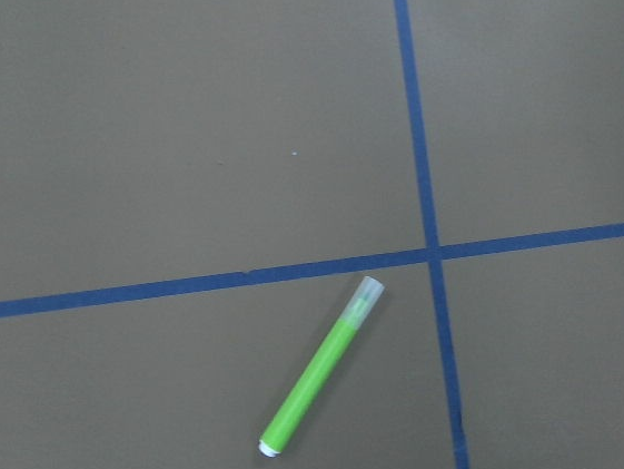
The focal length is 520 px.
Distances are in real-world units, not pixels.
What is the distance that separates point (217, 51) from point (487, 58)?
0.662 feet

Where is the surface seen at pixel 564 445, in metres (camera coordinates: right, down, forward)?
(0.184, 0.153, 0.372)

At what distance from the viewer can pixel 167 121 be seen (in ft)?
1.17

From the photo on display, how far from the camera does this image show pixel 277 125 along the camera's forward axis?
0.37m

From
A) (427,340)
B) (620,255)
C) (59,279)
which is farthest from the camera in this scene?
(620,255)

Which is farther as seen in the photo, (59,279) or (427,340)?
(427,340)

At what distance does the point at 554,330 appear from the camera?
379 mm

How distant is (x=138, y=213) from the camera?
0.35 meters

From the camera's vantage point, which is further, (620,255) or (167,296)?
(620,255)

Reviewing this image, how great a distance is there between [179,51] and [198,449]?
10.68 inches

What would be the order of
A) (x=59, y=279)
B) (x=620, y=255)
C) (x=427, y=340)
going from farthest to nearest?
(x=620, y=255) → (x=427, y=340) → (x=59, y=279)

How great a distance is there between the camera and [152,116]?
357 millimetres

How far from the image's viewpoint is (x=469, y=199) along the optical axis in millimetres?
380

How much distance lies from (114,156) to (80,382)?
151 mm

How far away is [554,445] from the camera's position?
37.1 cm

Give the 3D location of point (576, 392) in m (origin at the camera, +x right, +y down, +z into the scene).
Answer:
(0.195, 0.117, 0.377)

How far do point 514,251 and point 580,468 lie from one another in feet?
0.54

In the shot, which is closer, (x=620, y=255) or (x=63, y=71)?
(x=63, y=71)

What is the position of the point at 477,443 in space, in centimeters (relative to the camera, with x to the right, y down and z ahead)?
(11.8, 14.9, 36.4)

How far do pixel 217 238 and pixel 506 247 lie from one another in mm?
210

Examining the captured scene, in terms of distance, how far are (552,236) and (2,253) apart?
38.5cm

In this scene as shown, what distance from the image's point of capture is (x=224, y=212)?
357 mm

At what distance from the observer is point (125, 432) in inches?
13.26
